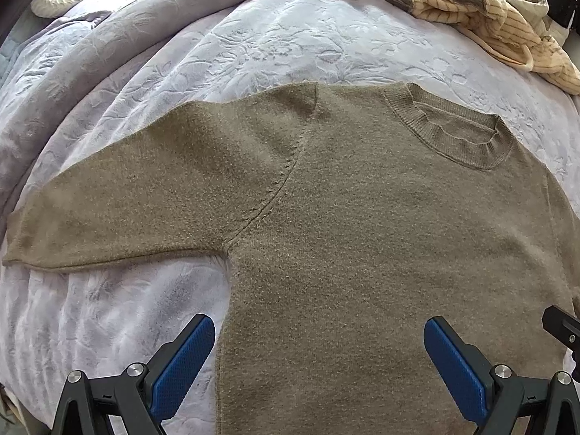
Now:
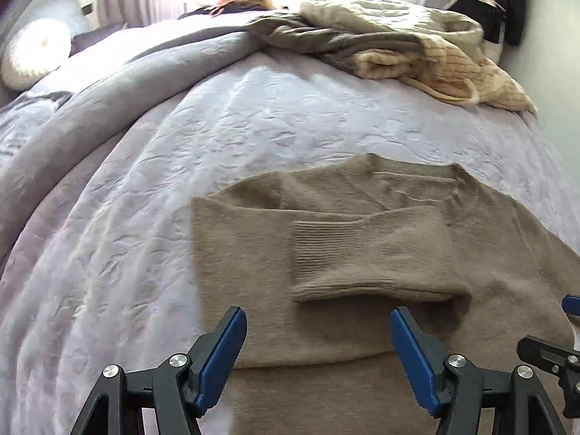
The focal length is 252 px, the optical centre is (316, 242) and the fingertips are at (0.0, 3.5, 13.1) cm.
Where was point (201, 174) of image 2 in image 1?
[241, 78]
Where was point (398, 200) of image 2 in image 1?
[433, 131]
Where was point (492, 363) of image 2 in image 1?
[491, 315]
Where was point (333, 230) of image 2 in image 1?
[362, 143]
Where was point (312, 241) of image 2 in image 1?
[338, 151]
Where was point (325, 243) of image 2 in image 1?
[351, 156]
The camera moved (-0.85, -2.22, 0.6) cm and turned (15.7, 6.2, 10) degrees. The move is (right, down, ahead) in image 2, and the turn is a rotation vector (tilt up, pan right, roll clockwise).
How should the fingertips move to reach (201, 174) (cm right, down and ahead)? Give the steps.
In image 1: (241, 78)
Lens distortion: too large to triangulate
Estimated depth ≈ 24.9 cm
Right of the camera ≈ -12.6 cm
Down from the camera ≈ -7.5 cm
Offset = (right, down, depth) − fingertips = (-12.6, -7.5, 24.9) − (0.0, 3.5, 13.1) = (-12.6, -11.0, 11.8) cm
Between the fingers? no
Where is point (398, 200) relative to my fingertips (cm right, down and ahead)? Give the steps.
In image 1: (433, 131)
Lens distortion: too large to triangulate
Estimated depth ≈ 26.3 cm
Right of the camera ≈ 9.0 cm
Down from the camera ≈ -4.6 cm
Offset = (right, down, depth) − fingertips = (9.0, -4.6, 26.3) − (0.0, 3.5, 13.1) = (9.0, -8.1, 13.2) cm
Between the fingers? no
